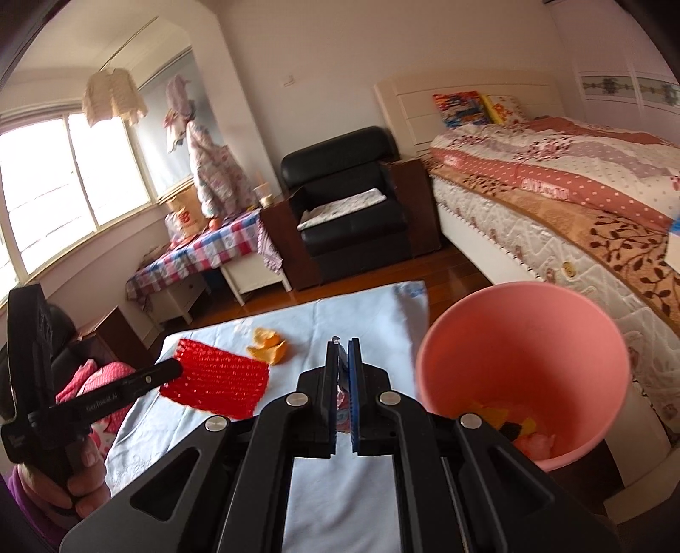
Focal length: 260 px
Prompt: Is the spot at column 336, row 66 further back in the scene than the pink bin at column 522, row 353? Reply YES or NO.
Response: YES.

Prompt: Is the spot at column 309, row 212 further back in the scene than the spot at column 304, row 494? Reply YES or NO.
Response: YES.

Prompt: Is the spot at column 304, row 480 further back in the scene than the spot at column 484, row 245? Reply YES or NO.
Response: NO.

